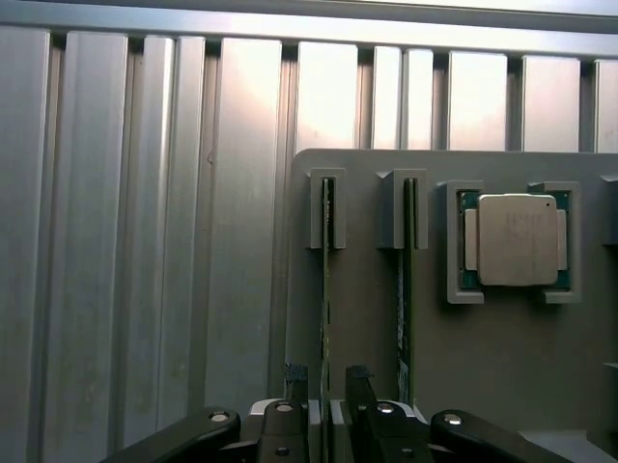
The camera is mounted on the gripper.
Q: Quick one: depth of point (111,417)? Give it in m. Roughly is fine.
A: I'd say 0.19 m.
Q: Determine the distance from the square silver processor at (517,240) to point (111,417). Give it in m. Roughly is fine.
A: Close to 0.21 m.
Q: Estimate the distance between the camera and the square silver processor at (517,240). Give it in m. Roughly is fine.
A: Close to 0.18 m.
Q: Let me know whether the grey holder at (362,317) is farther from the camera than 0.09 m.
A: yes
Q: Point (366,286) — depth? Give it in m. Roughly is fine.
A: I'd say 0.19 m.
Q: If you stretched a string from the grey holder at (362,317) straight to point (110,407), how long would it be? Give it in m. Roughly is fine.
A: Approximately 0.13 m.
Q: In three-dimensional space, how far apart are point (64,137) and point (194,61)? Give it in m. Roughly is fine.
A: About 0.08 m apart.
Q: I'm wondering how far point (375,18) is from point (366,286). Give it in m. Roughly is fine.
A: Roughly 0.14 m in a straight line.
